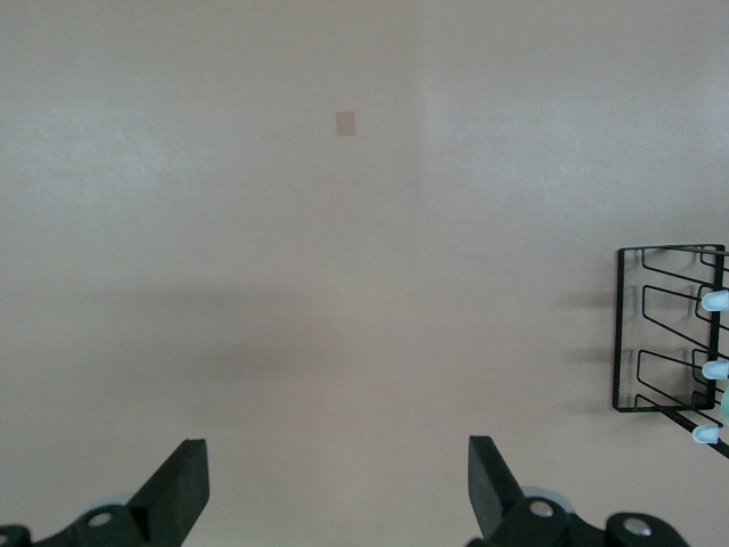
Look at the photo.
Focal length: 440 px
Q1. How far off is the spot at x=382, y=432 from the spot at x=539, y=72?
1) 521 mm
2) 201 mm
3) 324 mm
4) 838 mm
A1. 1) 521 mm

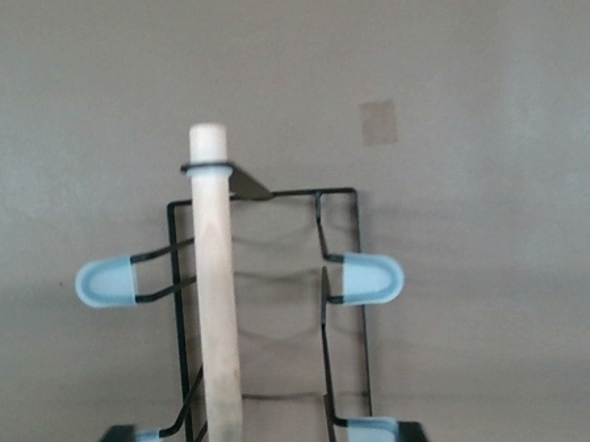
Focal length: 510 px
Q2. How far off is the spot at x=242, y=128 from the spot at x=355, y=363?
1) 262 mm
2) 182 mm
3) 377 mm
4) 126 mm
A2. 2) 182 mm

